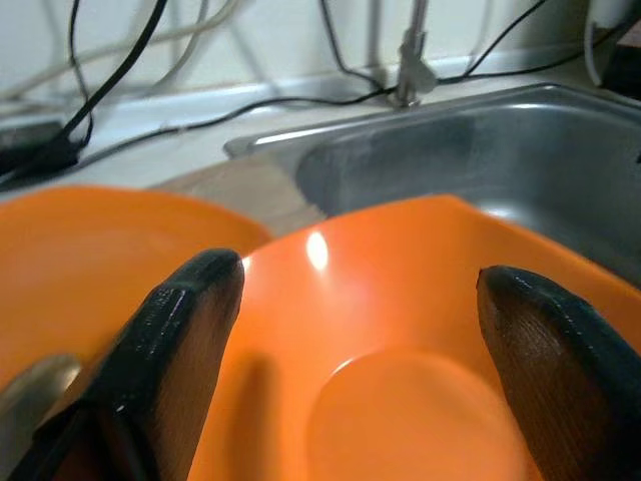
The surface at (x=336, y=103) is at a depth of 0.54 m.
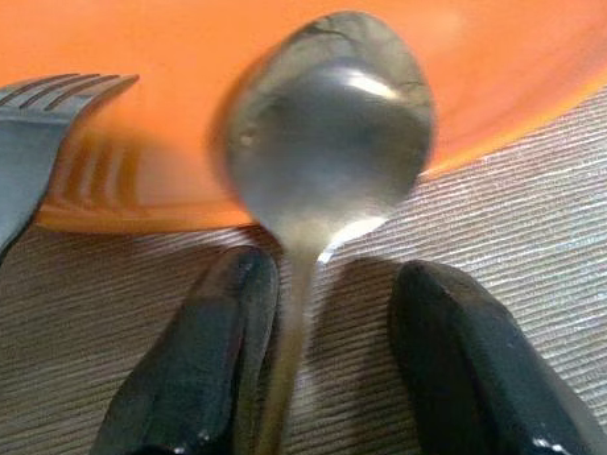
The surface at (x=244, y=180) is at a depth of 0.11 m.
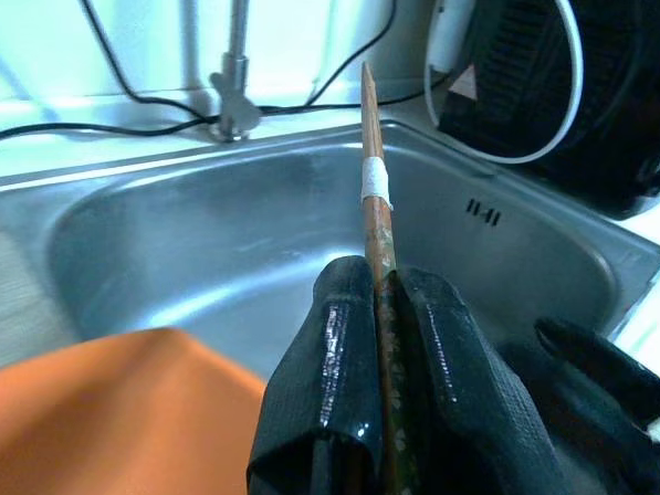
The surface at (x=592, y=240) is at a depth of 0.48 m.
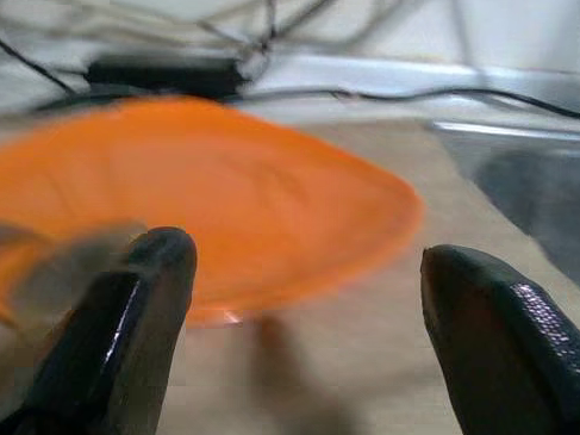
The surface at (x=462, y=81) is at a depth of 0.49 m.
